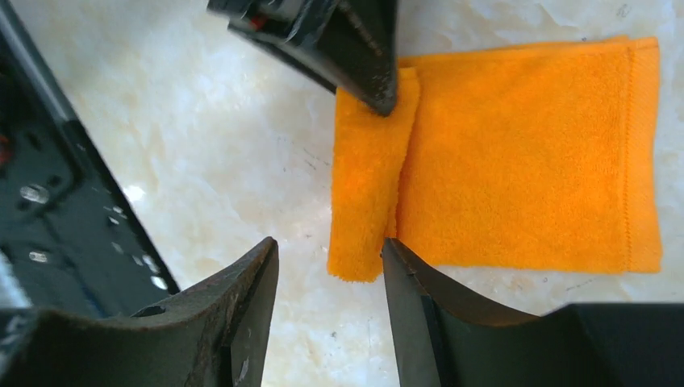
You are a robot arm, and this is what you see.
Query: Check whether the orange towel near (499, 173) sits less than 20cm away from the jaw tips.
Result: yep
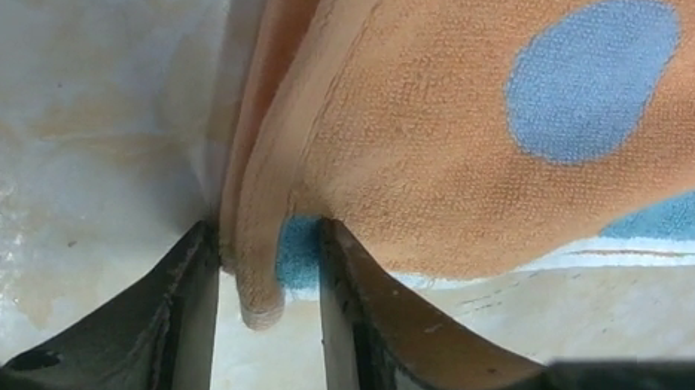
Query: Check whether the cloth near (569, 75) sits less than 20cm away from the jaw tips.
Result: yep
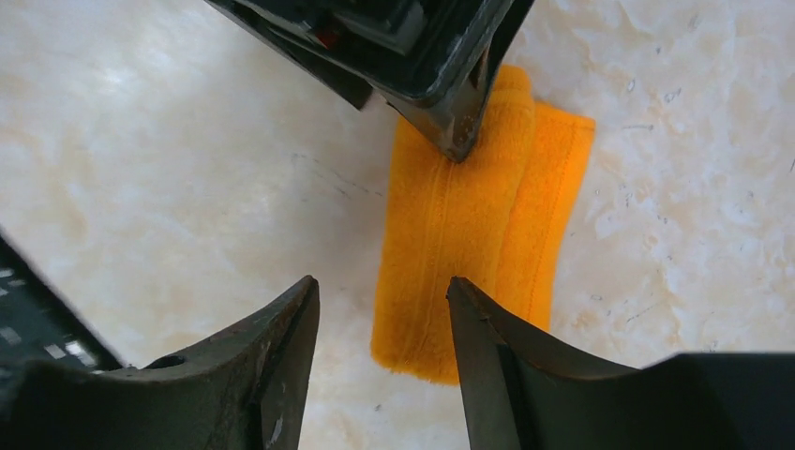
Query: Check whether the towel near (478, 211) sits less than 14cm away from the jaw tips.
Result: yep
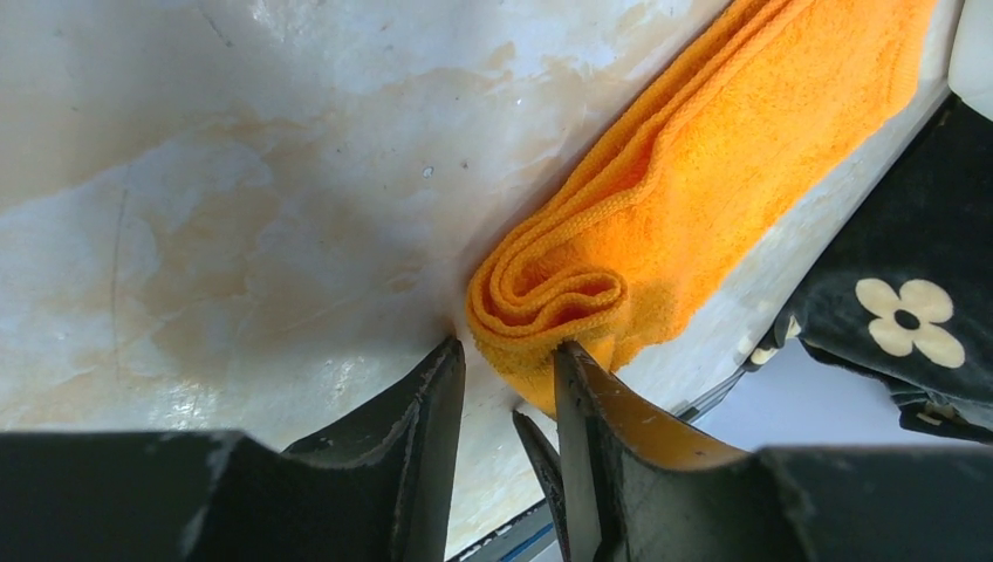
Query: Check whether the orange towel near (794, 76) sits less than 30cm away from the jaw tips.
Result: yep
